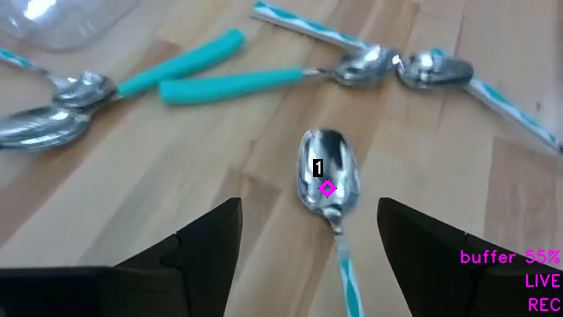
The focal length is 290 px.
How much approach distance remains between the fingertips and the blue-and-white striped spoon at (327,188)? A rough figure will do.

7 cm.

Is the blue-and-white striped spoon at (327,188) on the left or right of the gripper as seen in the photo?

Right.

